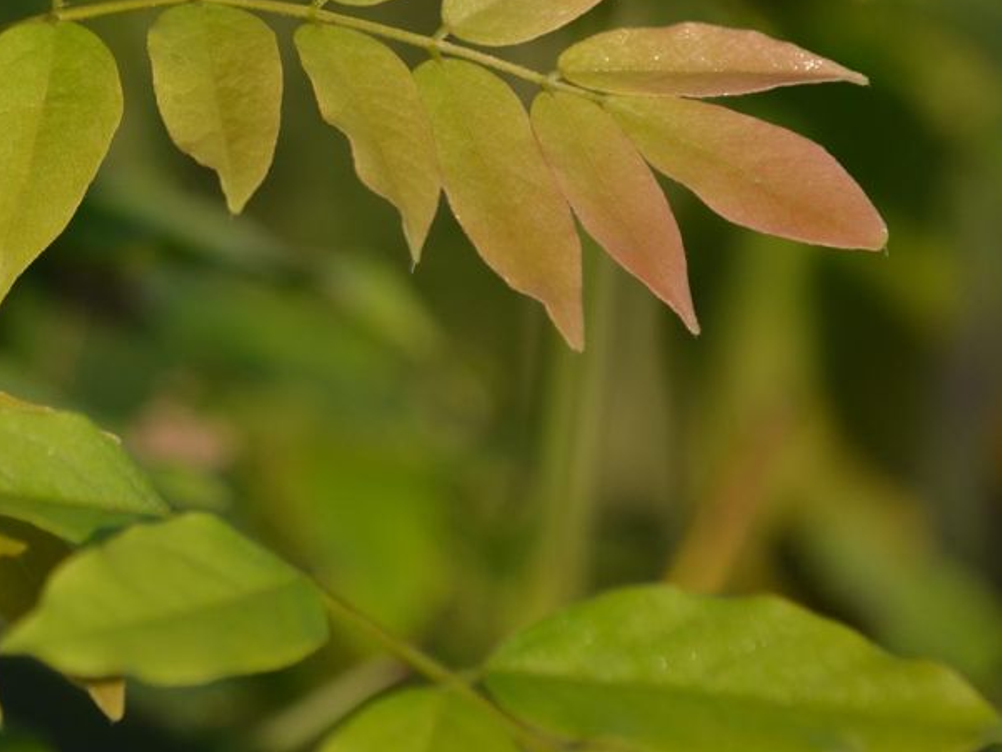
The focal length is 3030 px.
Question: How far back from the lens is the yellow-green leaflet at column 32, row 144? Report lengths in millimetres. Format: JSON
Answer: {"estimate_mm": 417}

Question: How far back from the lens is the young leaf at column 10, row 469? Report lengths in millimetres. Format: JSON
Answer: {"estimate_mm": 394}

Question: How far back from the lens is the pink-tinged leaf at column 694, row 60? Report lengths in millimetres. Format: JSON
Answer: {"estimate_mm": 418}

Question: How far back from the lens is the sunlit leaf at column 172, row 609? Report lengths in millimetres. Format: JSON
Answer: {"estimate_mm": 380}

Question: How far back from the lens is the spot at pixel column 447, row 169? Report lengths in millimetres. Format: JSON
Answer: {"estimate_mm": 420}

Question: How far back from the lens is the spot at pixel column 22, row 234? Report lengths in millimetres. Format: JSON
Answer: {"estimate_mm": 411}

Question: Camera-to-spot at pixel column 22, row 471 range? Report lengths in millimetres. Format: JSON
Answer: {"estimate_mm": 395}

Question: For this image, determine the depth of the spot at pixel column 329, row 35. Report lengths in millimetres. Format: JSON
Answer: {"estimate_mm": 431}

